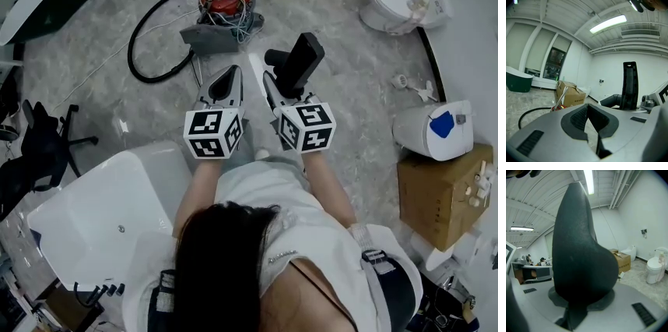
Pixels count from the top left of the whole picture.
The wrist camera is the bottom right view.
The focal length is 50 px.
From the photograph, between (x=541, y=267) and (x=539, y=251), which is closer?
(x=541, y=267)

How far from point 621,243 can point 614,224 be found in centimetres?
96.9

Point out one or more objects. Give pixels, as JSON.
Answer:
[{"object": "nozzle", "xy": [582, 252]}]

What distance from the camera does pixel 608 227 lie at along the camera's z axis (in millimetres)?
2006

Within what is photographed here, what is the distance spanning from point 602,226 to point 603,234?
15.50 inches

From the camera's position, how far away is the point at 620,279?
3.065 ft

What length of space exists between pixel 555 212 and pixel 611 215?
264.3 centimetres

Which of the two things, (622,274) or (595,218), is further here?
(595,218)

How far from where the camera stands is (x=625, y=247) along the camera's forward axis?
1965 millimetres

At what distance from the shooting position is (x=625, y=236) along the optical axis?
1882mm

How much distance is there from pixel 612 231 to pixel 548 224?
352.3 cm

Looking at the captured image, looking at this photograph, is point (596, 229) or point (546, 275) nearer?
point (546, 275)

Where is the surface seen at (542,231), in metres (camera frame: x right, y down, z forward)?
(-2.940, -1.339, 2.314)

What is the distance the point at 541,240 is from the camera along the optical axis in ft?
8.500

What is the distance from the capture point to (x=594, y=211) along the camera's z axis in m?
1.999

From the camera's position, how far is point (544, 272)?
0.230 feet

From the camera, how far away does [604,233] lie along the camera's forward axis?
2.094 meters

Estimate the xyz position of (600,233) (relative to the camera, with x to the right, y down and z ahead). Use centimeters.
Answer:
(64.7, -82.9, 212.2)
